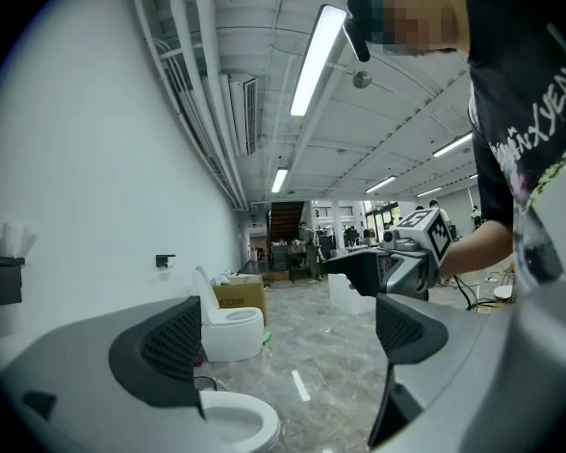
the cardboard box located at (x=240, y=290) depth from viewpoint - 1.88 m.
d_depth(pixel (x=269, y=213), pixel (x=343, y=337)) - 3.69 m.
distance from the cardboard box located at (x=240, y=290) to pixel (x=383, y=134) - 3.71 m.
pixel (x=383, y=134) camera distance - 2.18 m.
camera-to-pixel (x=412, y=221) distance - 0.18 m.
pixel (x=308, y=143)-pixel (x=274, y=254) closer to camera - Pixel (x=308, y=143).
